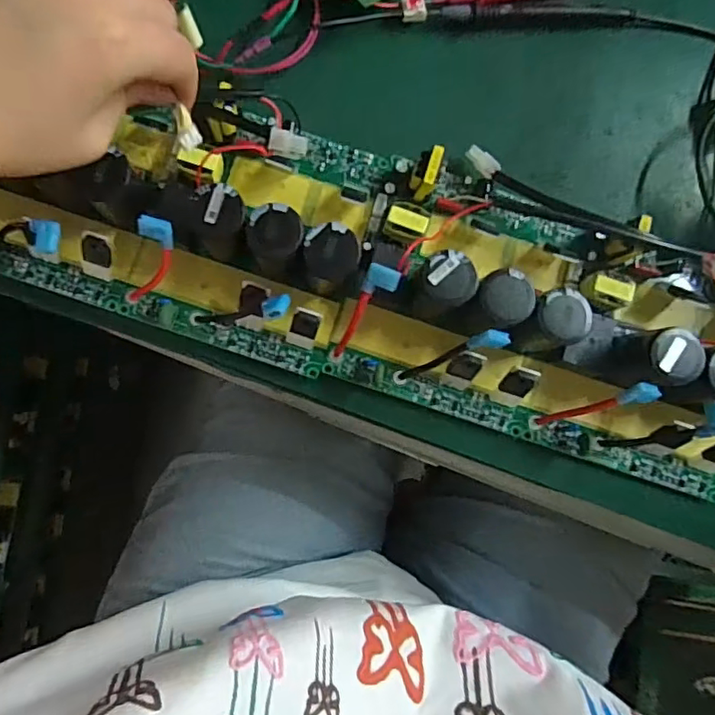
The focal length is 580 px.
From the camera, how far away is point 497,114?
0.351 meters

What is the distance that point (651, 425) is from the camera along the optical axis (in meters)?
0.344

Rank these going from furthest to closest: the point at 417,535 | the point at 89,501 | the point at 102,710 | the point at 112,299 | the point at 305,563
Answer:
the point at 89,501 → the point at 417,535 → the point at 305,563 → the point at 112,299 → the point at 102,710

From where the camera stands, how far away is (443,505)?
0.532 meters

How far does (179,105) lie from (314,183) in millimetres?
93

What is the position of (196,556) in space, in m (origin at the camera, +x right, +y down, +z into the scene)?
(-0.129, 0.157, 0.463)

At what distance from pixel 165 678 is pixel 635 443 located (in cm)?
27.7

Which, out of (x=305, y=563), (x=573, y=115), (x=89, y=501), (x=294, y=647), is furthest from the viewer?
(x=89, y=501)

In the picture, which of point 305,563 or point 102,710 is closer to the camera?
point 102,710

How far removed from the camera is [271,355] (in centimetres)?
33.3

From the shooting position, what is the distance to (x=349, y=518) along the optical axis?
0.501 metres

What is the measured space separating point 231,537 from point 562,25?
1.413 feet

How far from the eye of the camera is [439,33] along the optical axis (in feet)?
1.150

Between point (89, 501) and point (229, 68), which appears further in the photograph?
point (89, 501)

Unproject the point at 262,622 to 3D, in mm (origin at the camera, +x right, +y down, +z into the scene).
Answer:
(-43, 118, 264)

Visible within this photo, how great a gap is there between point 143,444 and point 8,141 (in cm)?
85.3

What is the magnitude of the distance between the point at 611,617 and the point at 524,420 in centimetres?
26.3

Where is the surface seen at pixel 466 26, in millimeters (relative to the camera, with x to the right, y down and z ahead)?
(66, -204, 349)

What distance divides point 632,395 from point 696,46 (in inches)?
9.37

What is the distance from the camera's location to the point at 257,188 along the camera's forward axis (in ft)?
1.104

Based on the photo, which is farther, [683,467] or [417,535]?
[417,535]

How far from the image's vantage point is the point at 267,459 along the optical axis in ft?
1.566

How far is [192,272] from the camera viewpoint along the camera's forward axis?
33.1 centimetres
